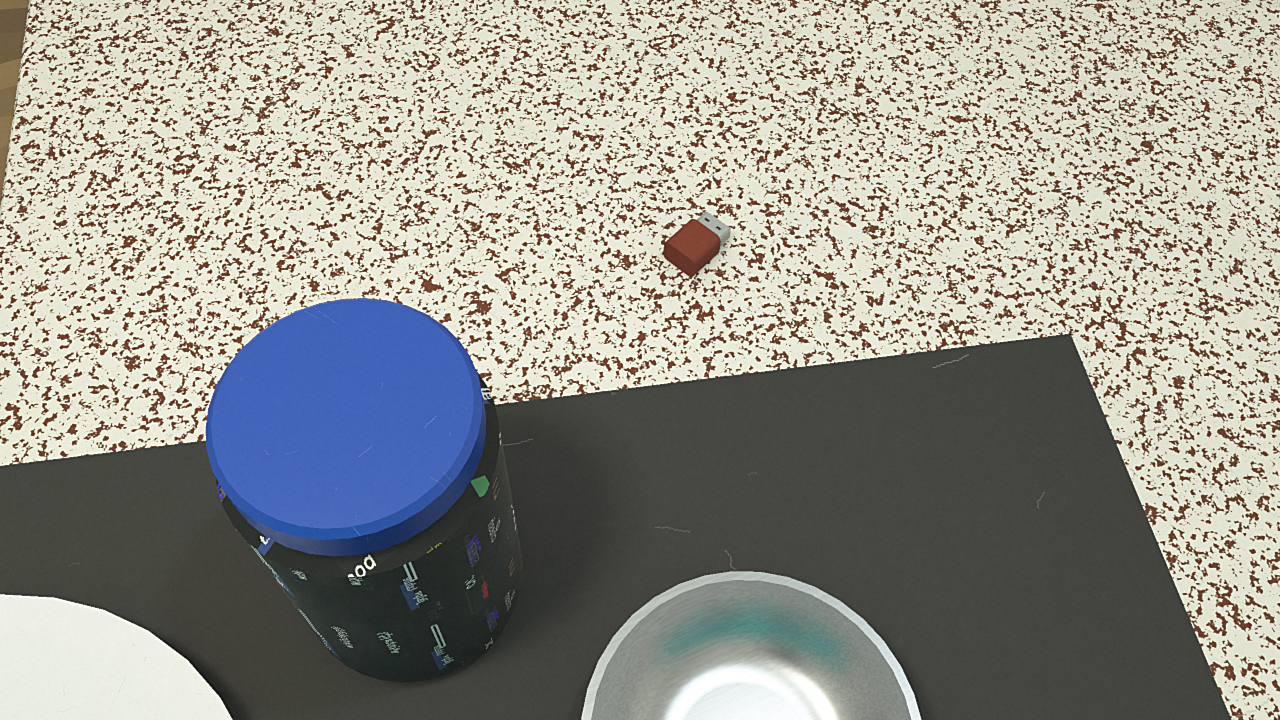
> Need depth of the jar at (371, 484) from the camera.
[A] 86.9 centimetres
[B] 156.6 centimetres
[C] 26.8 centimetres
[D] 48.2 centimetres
[C]
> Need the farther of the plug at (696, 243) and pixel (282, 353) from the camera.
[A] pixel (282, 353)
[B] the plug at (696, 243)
[B]
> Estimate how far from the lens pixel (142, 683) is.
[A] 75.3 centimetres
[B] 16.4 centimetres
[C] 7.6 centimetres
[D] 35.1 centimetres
[D]
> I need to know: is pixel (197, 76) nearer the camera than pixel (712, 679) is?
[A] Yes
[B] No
[B]
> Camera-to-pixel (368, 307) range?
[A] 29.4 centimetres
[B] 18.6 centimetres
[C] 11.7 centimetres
[A]
